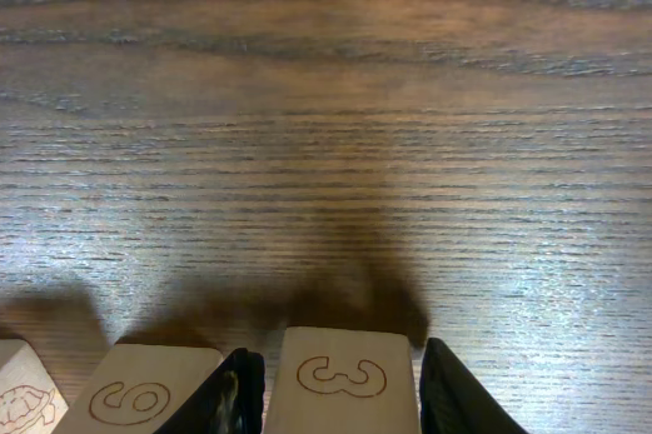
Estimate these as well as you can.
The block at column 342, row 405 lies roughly 1.6 centimetres from the fingertips.
